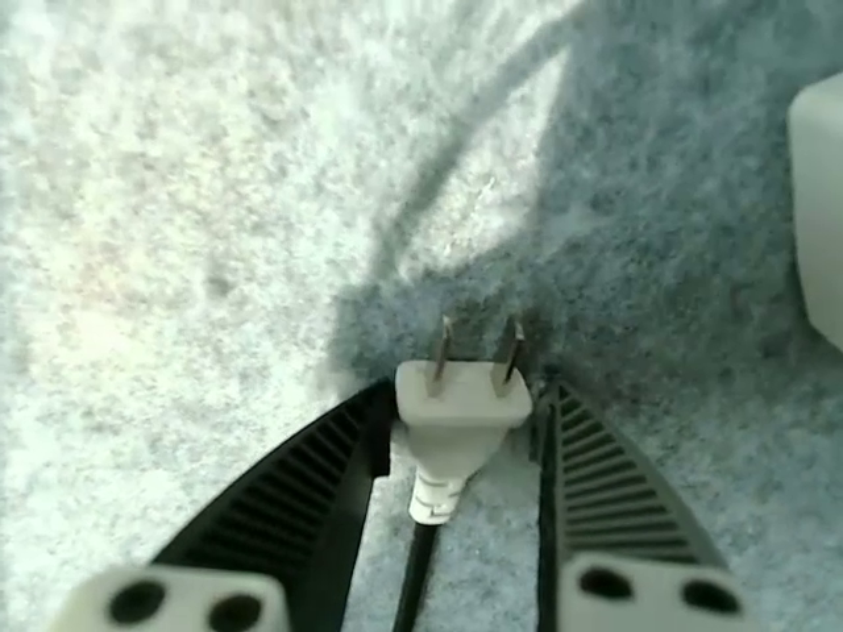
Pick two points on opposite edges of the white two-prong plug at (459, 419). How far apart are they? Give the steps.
Physical span ≈ 2.3 cm
Edges: (407, 425), (532, 411)
Apparent span = √((532 − 407)² + (425 − 411)²) = 126 px
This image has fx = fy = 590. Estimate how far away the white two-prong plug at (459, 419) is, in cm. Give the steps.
Depth = focal length × physical span ÷ apparent span = 590 × 2.3 ÷ 126 = 10.8 cm
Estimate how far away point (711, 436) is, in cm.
13.4
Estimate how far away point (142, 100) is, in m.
0.081
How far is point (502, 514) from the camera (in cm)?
13.8
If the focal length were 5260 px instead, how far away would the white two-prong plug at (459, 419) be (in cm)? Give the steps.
Depth = focal length × physical span ÷ apparent span = 5260 × 2.3 ÷ 126 = 96.0 cm
